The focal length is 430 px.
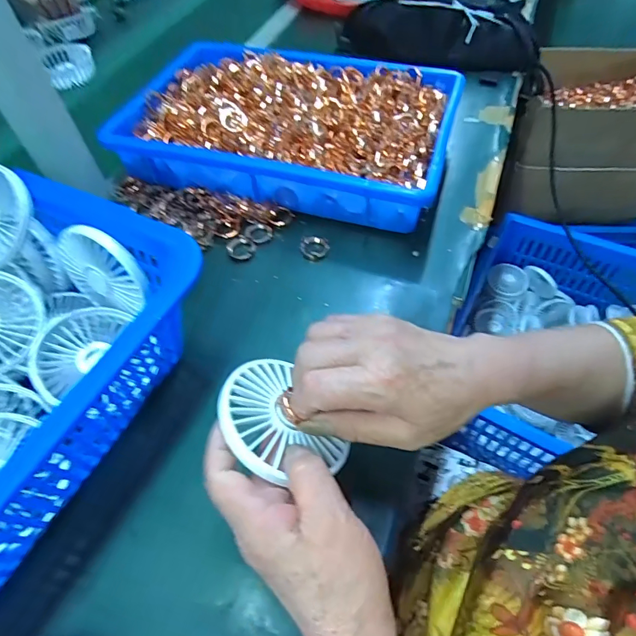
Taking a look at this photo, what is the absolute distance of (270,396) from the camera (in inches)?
10.67

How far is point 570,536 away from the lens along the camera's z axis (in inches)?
8.72

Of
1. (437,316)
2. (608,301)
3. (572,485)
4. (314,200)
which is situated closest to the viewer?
(572,485)

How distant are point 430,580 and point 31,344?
34.8 cm

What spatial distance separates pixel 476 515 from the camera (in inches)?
13.29

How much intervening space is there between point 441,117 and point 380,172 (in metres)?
0.090

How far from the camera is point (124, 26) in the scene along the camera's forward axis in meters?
0.776

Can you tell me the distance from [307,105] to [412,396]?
405 millimetres

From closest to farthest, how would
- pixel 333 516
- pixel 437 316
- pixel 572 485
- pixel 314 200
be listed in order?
pixel 333 516 → pixel 572 485 → pixel 437 316 → pixel 314 200

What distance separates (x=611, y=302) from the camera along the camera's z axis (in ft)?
3.072

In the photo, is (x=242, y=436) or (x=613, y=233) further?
(x=613, y=233)

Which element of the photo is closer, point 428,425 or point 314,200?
point 428,425

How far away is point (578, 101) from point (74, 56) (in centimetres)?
104.4

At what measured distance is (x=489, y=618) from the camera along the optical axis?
0.697 ft

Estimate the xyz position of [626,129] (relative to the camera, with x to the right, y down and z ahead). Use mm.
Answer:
(614, -376, 857)

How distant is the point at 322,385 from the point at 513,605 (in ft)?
0.471

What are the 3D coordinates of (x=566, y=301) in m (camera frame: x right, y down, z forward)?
(0.557, -0.036, 0.966)

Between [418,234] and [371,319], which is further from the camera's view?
[418,234]

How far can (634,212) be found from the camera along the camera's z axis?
39.41 inches

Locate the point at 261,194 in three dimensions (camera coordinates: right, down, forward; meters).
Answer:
(-0.060, -0.132, 0.458)

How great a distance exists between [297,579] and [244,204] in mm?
372

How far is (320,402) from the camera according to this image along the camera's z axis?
23.4cm

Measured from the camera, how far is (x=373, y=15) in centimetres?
64.0
